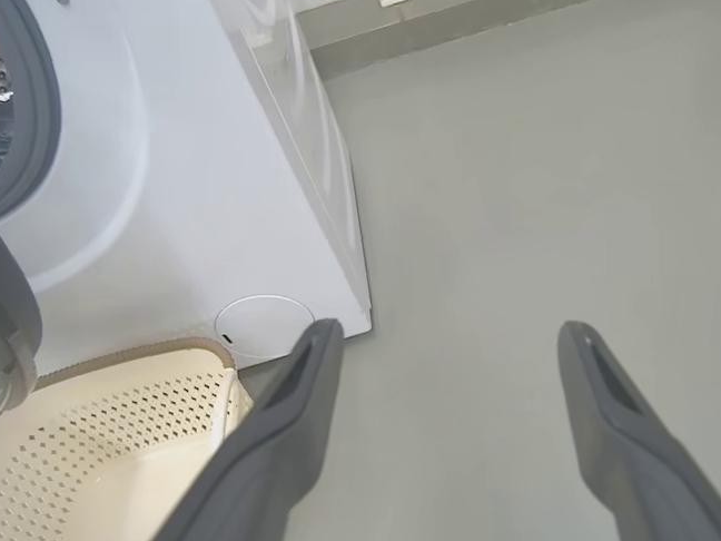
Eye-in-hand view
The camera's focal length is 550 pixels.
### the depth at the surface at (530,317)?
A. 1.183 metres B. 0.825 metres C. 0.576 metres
C.

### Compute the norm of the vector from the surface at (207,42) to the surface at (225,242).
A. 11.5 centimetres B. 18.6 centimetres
B.

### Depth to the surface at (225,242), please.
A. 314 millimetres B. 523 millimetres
B.

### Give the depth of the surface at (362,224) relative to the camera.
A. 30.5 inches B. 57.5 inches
A.

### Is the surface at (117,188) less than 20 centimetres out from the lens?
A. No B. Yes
A.

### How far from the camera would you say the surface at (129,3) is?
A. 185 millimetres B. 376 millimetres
B.

